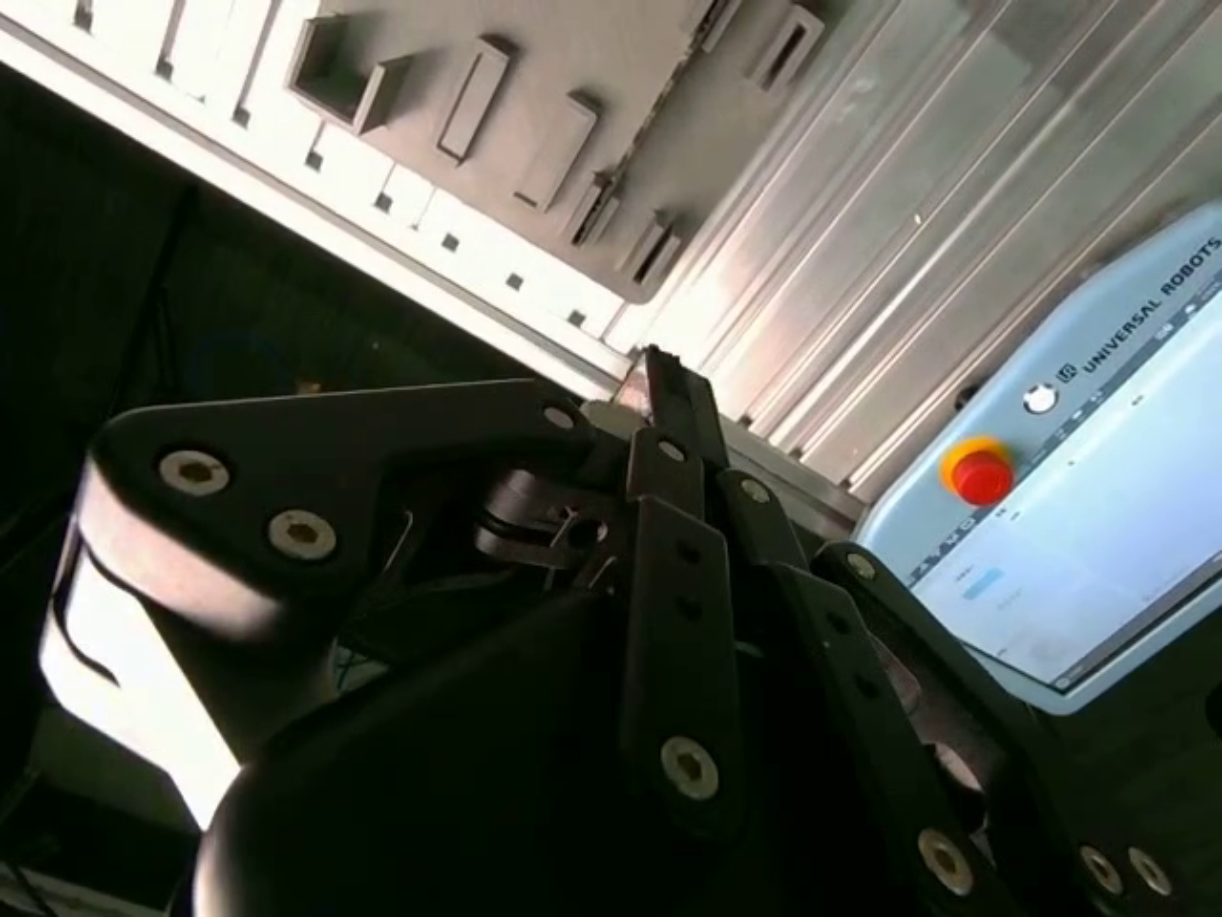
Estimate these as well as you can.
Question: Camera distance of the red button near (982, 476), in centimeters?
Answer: about 40.0 centimeters

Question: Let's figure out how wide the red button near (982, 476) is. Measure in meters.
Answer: about 0.030 meters

